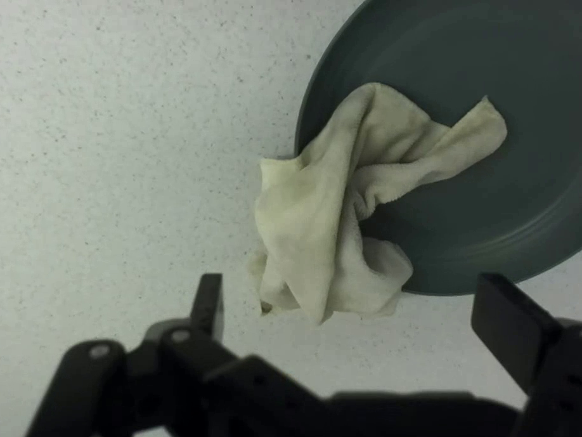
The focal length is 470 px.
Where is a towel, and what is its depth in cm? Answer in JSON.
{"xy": [315, 222], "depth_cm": 29.0}
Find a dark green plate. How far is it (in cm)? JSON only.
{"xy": [558, 114], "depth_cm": 32.9}
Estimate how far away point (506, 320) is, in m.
0.138
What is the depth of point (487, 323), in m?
0.151
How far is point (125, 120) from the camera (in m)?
0.340
